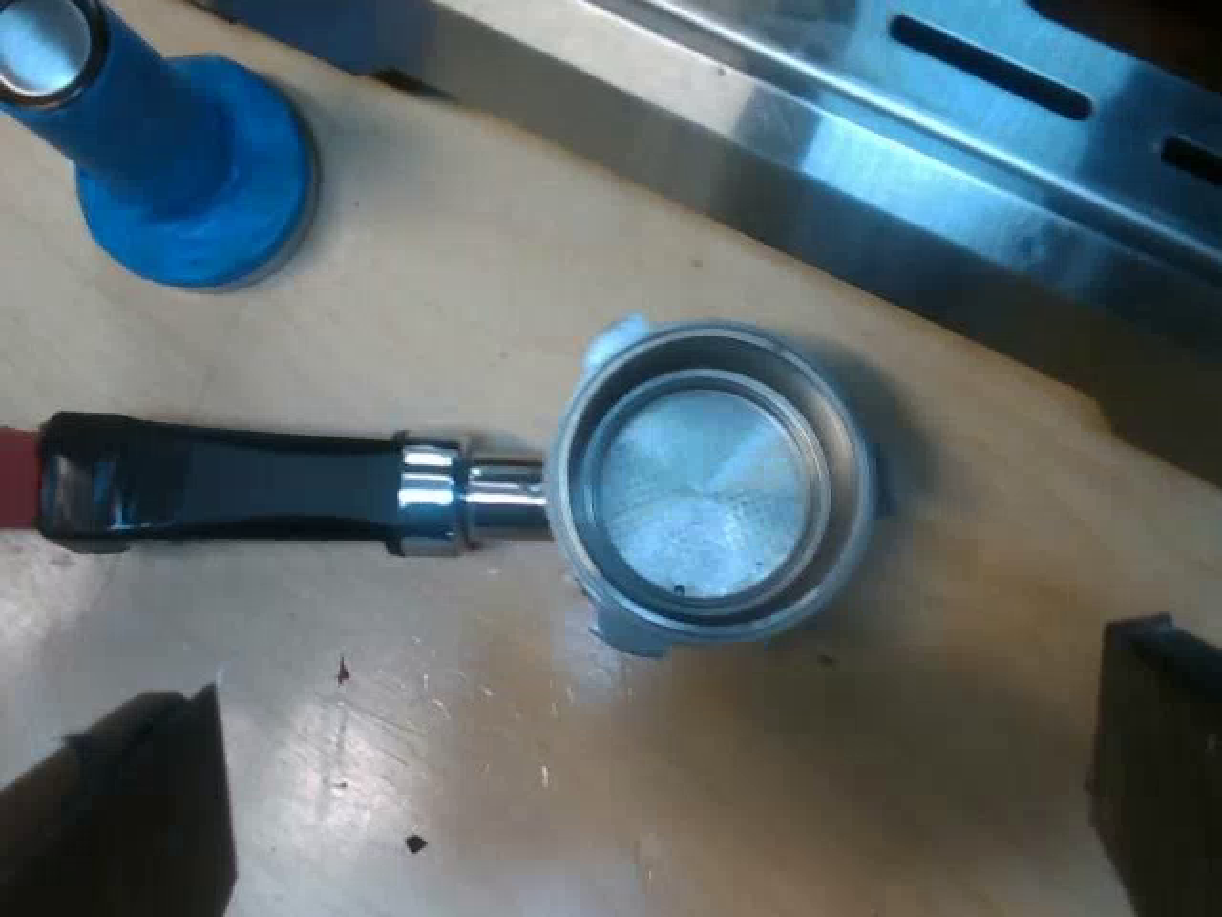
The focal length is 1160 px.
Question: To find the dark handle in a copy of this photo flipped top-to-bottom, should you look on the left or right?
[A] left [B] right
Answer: A

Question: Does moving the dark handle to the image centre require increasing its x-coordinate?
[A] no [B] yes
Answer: B

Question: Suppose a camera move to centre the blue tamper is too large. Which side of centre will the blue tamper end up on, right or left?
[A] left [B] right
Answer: B

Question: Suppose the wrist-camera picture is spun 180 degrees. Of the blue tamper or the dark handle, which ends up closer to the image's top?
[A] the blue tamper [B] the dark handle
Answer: B

